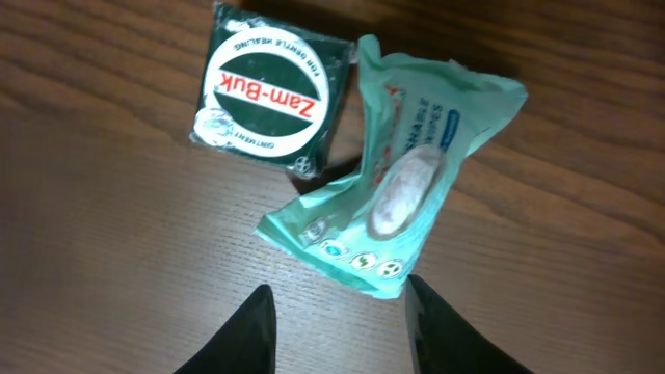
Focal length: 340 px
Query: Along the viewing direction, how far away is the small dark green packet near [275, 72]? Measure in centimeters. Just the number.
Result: 14.4
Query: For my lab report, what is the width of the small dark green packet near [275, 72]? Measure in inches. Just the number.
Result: 2.4
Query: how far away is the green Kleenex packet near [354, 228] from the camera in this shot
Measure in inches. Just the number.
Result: 5.6
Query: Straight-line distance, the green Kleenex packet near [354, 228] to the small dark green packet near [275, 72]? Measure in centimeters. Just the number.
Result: 7.5
